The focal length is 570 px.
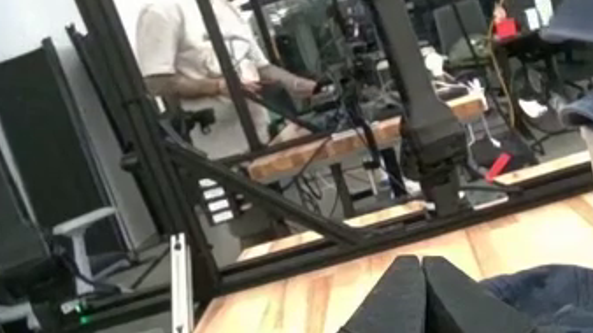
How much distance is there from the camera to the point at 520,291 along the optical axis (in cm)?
48.8

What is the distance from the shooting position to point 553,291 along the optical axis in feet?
1.54

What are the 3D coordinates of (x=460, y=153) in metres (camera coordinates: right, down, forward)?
(0.225, -0.018, 0.760)

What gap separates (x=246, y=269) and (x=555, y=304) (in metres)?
0.53

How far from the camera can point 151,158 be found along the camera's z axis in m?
0.83

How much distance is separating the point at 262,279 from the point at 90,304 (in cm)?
27.6

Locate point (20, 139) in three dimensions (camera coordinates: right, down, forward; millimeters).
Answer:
(-1653, -159, 3735)

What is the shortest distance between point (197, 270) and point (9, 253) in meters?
0.26

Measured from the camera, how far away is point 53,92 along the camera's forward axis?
368.4 cm

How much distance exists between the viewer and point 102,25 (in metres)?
0.79

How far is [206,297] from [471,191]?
422 mm

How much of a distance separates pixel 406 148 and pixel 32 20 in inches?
143.44

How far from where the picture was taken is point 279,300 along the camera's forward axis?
76.3 centimetres

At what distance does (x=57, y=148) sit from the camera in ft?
12.14

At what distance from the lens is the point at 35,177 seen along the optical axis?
3.73 meters

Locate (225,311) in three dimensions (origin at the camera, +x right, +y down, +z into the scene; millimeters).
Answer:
(-95, 199, 797)

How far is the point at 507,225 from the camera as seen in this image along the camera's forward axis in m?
0.72

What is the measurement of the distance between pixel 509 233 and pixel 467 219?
8.4 cm
